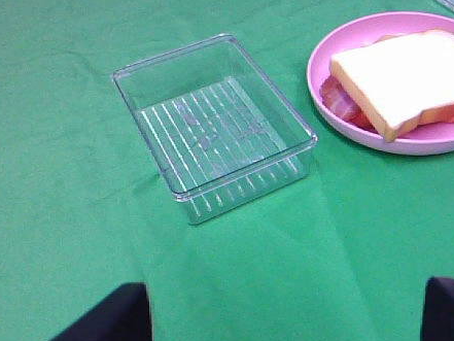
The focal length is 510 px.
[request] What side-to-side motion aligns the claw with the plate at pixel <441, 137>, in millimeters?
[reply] Around 155 millimeters to the right.
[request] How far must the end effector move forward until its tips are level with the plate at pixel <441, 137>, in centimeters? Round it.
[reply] I'd say 37 centimeters.
